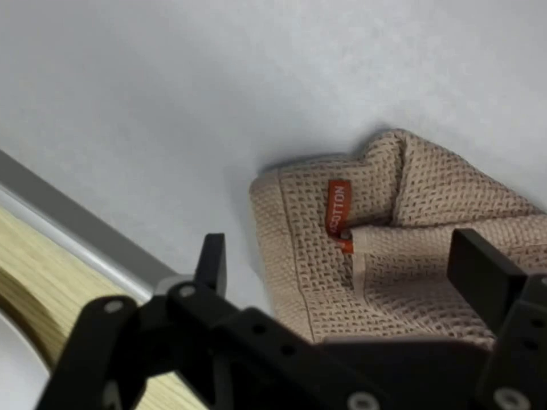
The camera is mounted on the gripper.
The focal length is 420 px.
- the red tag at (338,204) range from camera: 22cm
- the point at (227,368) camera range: 9cm
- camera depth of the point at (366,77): 23cm
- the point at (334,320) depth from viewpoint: 24cm
